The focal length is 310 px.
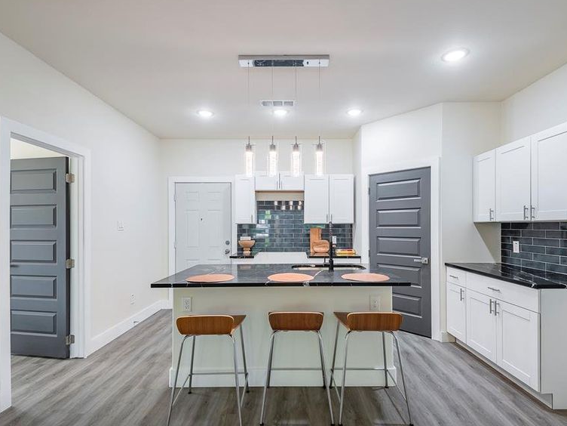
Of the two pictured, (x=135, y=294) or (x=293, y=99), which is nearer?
(x=293, y=99)

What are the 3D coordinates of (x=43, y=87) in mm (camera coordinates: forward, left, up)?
(2862, 2076, 1089)

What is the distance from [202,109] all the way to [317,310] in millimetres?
2769

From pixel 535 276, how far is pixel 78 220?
438cm

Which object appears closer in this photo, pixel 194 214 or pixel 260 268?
pixel 260 268

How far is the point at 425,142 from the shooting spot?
3732 mm

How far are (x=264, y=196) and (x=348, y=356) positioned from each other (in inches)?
121

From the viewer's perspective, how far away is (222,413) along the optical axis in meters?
2.30

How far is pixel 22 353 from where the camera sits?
11.2 feet

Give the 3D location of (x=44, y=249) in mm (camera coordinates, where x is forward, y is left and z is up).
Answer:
(3358, 2439, -377)

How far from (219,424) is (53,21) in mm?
2998

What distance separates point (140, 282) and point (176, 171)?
1849 millimetres

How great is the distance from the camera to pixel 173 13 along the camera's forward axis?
2.12 meters

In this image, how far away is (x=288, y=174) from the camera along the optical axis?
16.0ft

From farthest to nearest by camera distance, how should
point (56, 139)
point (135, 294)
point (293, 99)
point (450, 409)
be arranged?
point (135, 294)
point (293, 99)
point (56, 139)
point (450, 409)

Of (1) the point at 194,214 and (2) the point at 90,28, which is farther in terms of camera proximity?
(1) the point at 194,214

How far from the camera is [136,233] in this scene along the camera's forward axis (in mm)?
4433

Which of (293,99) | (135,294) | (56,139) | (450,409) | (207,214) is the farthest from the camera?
(207,214)

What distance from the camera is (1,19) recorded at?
2280 mm

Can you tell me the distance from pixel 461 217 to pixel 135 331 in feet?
14.0

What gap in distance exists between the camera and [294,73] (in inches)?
116

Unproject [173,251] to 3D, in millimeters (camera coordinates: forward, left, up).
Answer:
(5206, 1783, -622)

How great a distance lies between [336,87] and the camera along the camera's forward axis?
3.23 m
